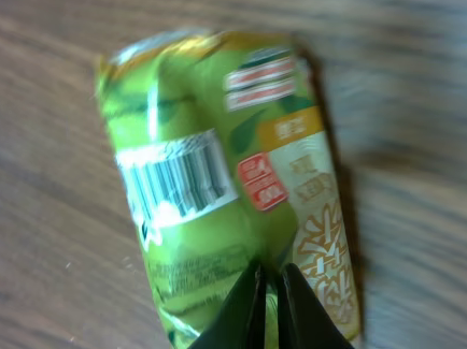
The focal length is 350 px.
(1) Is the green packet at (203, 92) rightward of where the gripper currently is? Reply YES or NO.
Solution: NO.
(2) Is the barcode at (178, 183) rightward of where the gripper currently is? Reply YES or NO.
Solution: NO.
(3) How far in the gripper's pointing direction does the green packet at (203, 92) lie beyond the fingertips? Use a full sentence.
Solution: The gripper's remaining advance to be level with the green packet at (203, 92) is 18 millimeters.
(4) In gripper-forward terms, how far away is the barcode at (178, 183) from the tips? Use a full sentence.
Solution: The forward offset of the barcode at (178, 183) from the gripper's fingertips along the gripper's axis is 7 millimeters.
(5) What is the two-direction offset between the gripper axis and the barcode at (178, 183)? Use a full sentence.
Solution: It's 23 millimeters left and 27 millimeters up in the gripper's frame.
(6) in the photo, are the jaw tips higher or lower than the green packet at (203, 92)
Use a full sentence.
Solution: The jaw tips are lower in the photo.
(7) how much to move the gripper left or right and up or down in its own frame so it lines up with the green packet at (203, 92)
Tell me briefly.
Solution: The gripper should go 17 millimeters left and 48 millimeters up.
